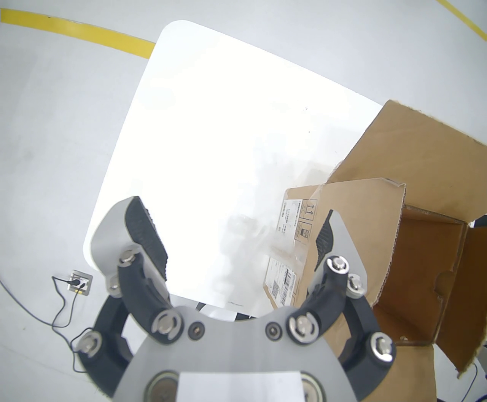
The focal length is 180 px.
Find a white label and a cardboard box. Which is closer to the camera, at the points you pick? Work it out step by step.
White label: pixel (279, 276), depth ≈ 33.1 cm
Cardboard box: pixel (416, 190), depth ≈ 26.0 cm
Depths: 26.0 < 33.1
Closer to the camera: cardboard box
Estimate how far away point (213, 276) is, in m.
0.413
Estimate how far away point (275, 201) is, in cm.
42.2
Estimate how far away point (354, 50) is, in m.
1.070
